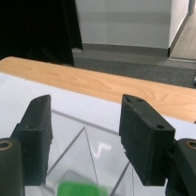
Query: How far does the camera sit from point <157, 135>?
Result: 76 millimetres
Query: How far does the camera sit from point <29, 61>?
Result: 520 millimetres
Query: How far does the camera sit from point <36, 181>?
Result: 78 millimetres
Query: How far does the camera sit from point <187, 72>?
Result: 1421 millimetres
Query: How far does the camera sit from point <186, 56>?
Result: 1557 millimetres
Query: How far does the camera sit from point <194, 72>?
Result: 1412 millimetres
